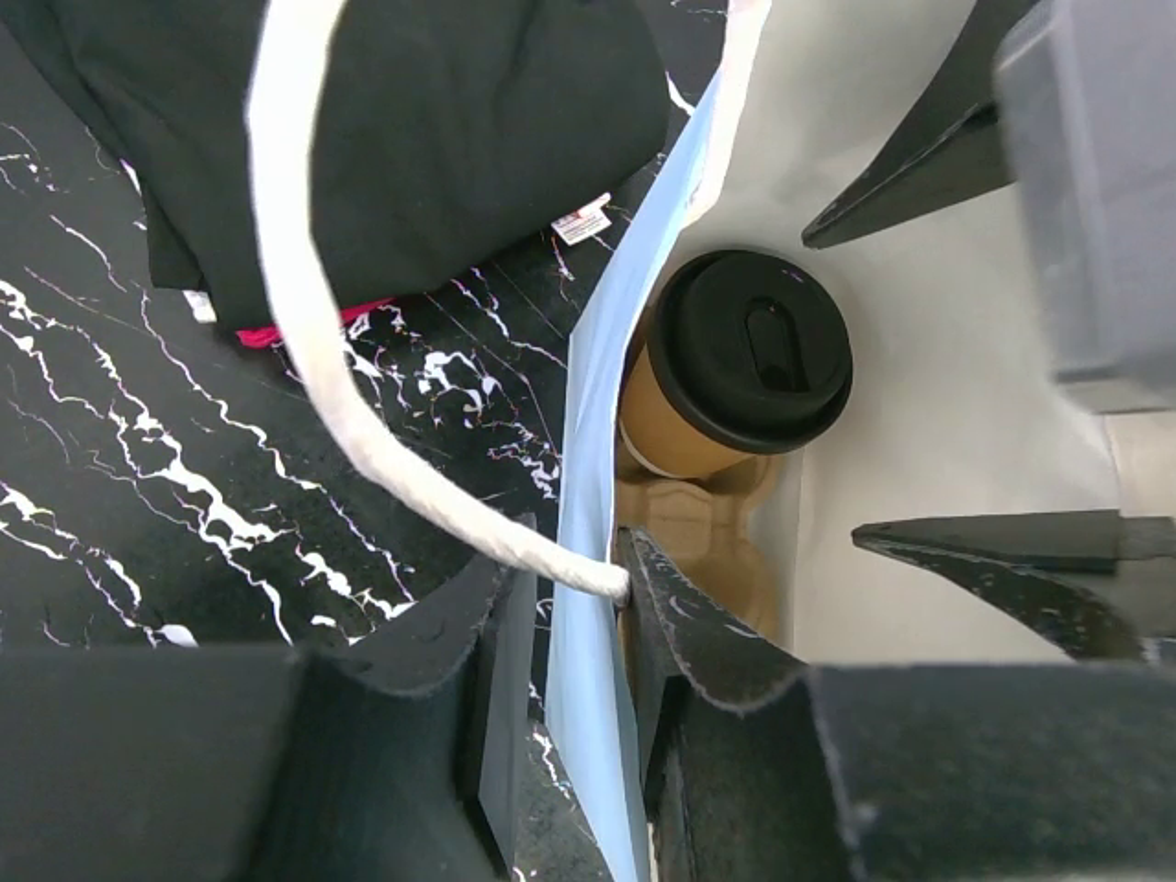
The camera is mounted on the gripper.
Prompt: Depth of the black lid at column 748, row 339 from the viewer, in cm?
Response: about 28.5 centimetres

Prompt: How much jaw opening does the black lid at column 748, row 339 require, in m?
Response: about 0.082 metres

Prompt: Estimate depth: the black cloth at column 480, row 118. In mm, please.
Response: about 354 millimetres

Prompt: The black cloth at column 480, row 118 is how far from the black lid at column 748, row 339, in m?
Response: about 0.182 metres

